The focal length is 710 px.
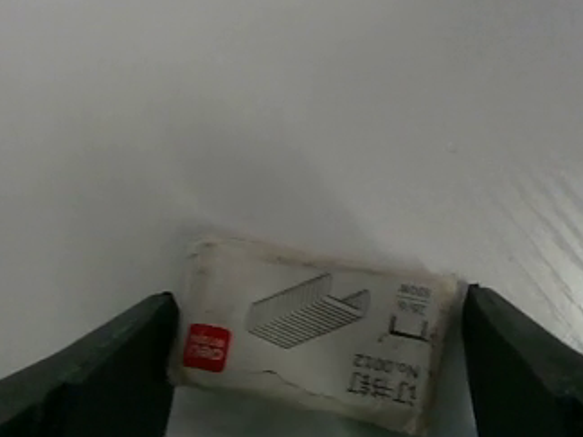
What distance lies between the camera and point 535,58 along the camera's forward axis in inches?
5.81

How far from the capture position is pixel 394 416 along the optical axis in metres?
0.133

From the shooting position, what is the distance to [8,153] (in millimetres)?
158

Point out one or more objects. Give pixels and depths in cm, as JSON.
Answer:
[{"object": "small staple box", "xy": [315, 340], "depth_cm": 13.5}]

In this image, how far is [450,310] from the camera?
0.145 metres

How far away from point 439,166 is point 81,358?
81mm

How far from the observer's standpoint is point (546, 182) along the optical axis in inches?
5.76

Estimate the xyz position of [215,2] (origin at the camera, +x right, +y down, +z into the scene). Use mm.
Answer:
(-16, -47, 155)

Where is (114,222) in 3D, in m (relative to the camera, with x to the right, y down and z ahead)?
(-0.037, 0.001, 0.155)

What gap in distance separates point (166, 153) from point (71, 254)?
1.16 inches

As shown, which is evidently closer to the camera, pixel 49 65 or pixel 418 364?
pixel 418 364

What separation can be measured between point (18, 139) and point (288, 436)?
8.6 centimetres

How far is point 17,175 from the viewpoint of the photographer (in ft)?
0.516

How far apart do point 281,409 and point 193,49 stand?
79 millimetres

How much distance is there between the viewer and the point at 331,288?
135mm

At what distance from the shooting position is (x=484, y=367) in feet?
0.419

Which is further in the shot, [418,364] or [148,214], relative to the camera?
[148,214]
